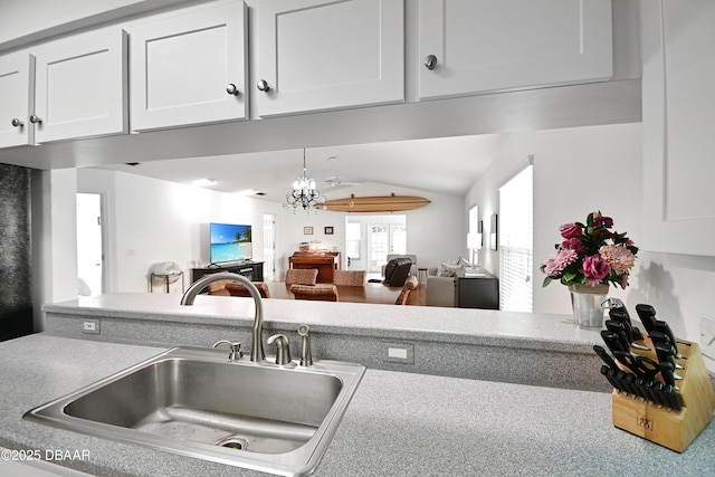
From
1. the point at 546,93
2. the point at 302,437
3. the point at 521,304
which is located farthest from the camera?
the point at 521,304

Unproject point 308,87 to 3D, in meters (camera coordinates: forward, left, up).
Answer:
(0.95, 0.14, 0.44)

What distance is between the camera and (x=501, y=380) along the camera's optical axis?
3.46ft

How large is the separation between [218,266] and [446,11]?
6668 mm

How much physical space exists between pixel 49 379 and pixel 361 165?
5489mm

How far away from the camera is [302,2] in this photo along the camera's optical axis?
37.3 inches

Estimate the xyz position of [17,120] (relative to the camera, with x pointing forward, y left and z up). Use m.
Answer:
(1.24, 1.29, 0.45)

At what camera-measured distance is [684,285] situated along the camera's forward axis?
2.99 ft

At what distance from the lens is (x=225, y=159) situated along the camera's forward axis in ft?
16.2

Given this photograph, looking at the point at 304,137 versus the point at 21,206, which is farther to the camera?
the point at 21,206

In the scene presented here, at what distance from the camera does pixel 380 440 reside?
2.39 ft

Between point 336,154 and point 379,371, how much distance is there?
15.0 feet

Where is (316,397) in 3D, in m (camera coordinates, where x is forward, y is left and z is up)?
(1.10, 0.14, -0.53)

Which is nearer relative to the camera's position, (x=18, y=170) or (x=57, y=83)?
(x=57, y=83)

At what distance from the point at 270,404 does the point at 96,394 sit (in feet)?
1.77

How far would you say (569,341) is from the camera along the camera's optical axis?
3.29 ft

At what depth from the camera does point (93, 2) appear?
1.12m

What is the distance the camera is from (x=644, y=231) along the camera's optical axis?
0.78 meters

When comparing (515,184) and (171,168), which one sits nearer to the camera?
(515,184)

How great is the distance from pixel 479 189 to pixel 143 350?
18.9 ft

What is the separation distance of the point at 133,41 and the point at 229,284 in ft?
9.07

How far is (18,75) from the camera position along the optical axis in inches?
49.1

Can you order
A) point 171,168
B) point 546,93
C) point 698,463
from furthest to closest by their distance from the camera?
point 171,168 → point 546,93 → point 698,463
